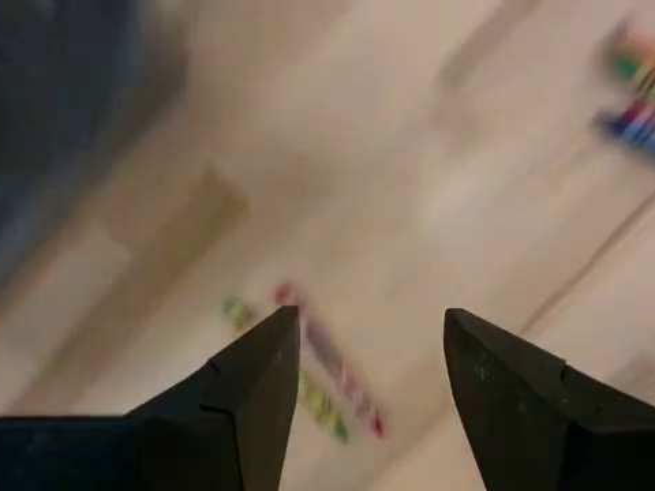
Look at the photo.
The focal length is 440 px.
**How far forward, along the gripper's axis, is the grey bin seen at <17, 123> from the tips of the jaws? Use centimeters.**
9.3 cm

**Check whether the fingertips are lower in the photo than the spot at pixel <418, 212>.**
yes

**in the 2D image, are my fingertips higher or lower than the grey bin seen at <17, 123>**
lower

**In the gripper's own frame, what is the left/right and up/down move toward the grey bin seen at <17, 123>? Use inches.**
left by 5.6 in; up by 1.7 in

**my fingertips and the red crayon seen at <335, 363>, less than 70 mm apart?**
no

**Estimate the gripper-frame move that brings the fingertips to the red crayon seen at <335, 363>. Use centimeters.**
left by 1.0 cm; down by 7.1 cm; forward by 8.8 cm

